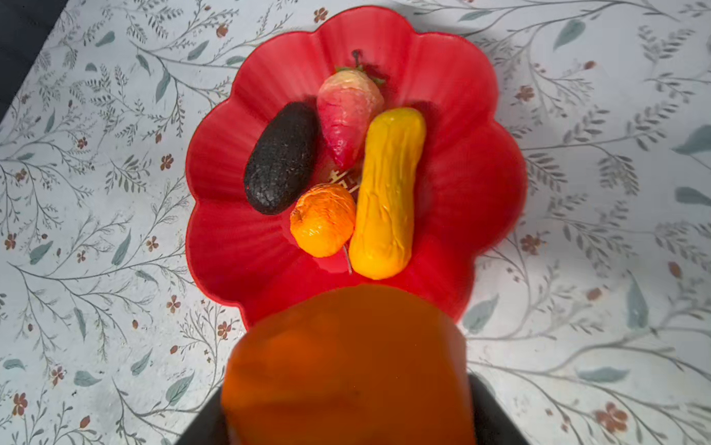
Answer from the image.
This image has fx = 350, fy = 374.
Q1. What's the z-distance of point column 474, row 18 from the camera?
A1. 29.7 centimeters

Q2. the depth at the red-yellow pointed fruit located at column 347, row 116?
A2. 25.5 centimeters

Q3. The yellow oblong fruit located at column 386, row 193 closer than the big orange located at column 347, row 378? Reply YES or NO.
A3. NO

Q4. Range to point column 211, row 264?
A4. 26.6 centimeters

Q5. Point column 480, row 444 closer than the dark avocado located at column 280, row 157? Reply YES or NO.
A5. YES

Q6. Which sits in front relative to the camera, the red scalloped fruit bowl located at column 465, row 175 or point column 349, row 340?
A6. point column 349, row 340

